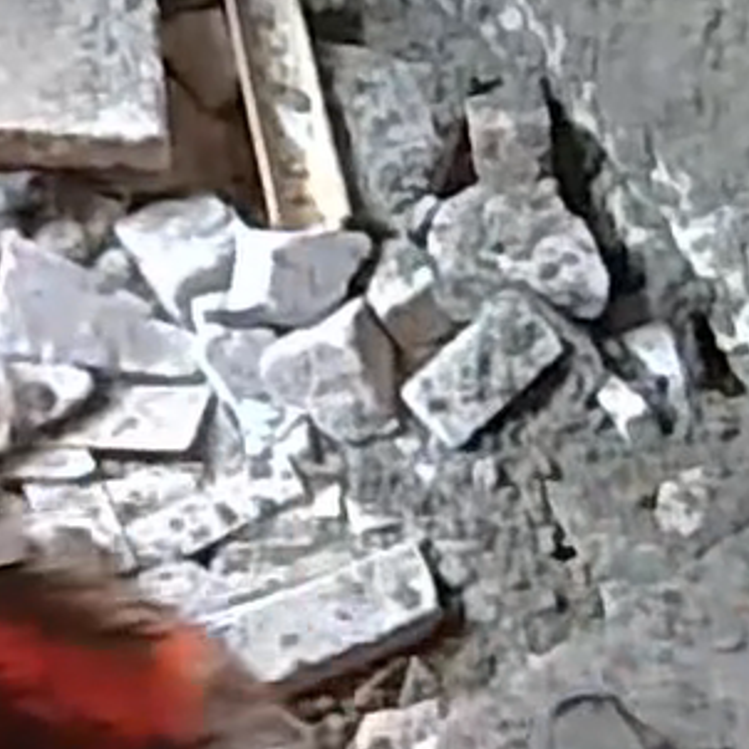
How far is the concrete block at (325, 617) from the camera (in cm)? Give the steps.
Edge pixels: (238, 657), (437, 578)
Real span ≈ 19.2 cm
Apparent span = √((437 − 238)² + (657 − 578)²) = 214 px
Focal length ≈ 1700 px
Distance from the camera = focal length × real span / apparent span = 1700 × 19.2 / 214 = 152.5 cm
